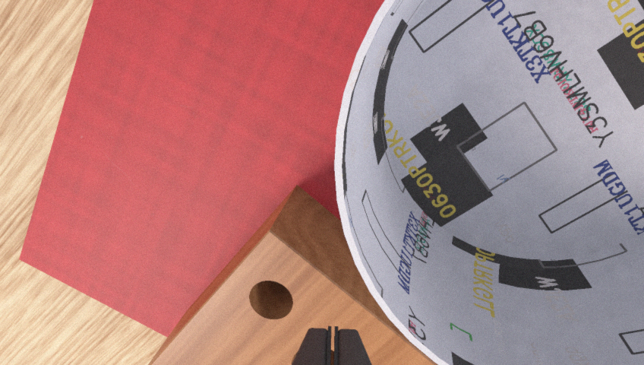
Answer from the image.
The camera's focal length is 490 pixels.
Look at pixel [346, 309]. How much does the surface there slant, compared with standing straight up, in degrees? 90
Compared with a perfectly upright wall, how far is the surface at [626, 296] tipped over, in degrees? 7
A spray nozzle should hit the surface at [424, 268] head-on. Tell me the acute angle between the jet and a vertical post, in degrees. 84
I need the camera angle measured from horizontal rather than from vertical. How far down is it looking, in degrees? 68
